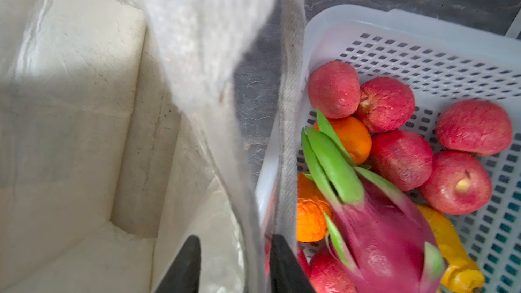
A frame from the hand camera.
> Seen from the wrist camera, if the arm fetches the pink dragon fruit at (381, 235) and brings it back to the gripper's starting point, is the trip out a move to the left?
No.
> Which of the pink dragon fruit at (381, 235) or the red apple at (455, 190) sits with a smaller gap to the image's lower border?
The pink dragon fruit.
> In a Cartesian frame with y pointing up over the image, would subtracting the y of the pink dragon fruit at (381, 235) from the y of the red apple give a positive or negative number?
Positive.
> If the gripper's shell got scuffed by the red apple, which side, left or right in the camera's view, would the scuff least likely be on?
Left.
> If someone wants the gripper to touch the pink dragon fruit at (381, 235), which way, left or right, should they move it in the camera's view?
Right.
